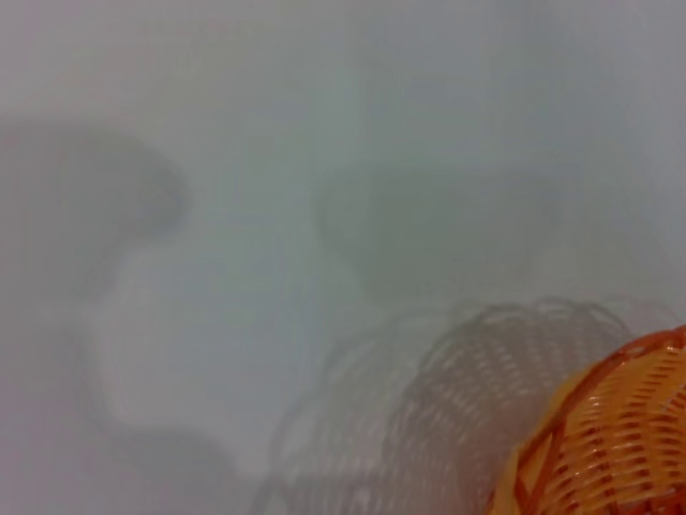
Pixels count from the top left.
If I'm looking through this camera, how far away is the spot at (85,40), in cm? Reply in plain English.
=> It's 19.1 cm away.
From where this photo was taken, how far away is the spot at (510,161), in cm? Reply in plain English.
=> That's 27.8 cm.
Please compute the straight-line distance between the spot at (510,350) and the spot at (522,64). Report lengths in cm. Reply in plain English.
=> I get 13.0 cm.
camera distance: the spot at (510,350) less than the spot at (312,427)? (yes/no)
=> no
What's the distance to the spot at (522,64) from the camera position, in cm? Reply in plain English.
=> About 29.5 cm from the camera.
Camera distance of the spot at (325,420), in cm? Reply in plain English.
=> Estimated at 20.5 cm.
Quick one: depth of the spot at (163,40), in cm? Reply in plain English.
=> Looks like 20.4 cm.
